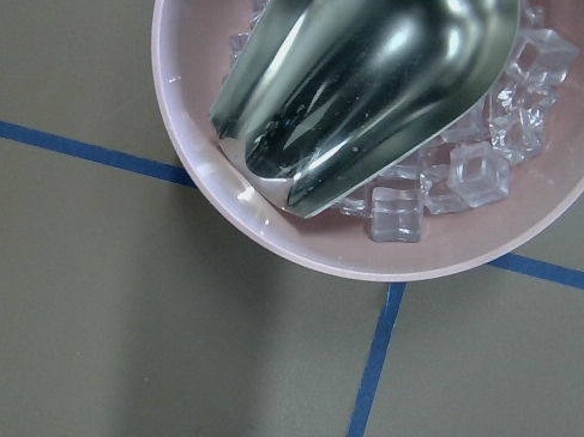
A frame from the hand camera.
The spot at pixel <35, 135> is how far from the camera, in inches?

about 13.5 in

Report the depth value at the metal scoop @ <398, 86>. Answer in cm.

about 24.6 cm

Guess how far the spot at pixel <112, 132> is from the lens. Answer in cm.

about 33.9 cm

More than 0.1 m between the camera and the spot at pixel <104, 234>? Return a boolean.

true

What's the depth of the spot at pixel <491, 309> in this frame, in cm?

about 33.1 cm

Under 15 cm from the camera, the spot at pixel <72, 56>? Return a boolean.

false

